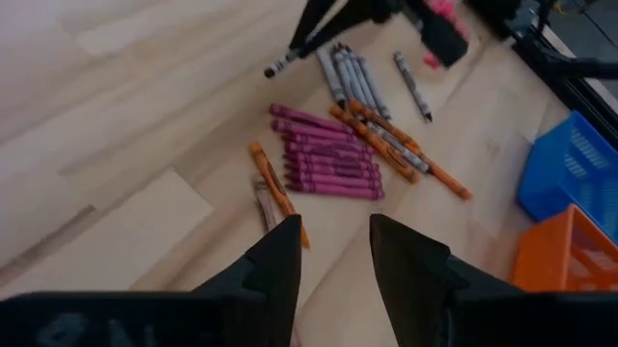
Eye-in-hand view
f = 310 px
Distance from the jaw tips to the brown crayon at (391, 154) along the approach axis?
193 millimeters
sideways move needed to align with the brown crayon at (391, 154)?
right by 66 millimeters
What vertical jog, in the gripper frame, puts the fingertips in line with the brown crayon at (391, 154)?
down by 28 millimeters
